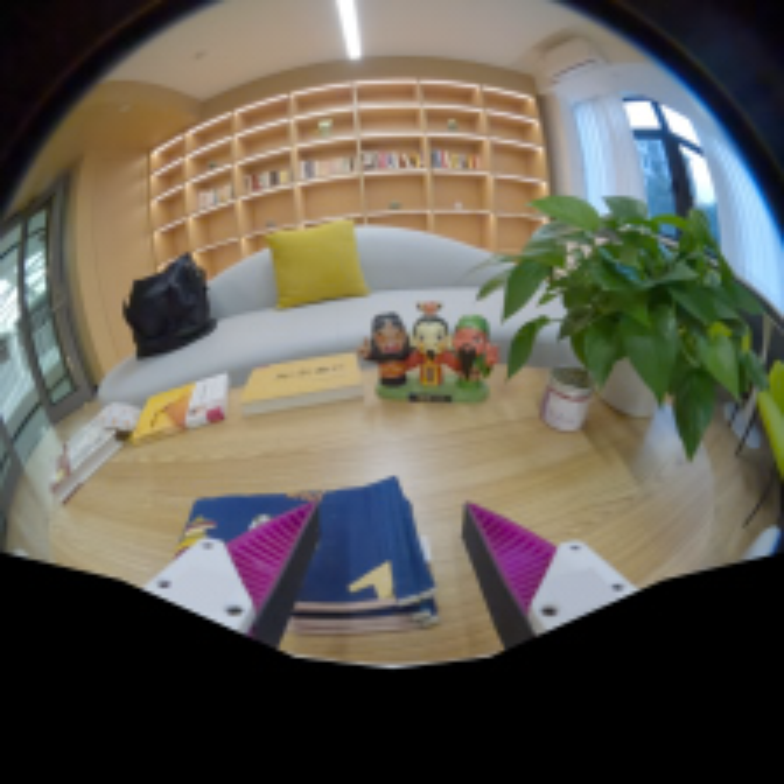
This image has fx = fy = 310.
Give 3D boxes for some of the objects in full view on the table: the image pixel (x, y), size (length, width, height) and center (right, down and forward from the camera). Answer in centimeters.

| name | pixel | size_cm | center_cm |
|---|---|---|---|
| dark blue book | [369, 554] | [13.2, 11.2, 1.7] | [-2.9, 13.9, 25.5] |

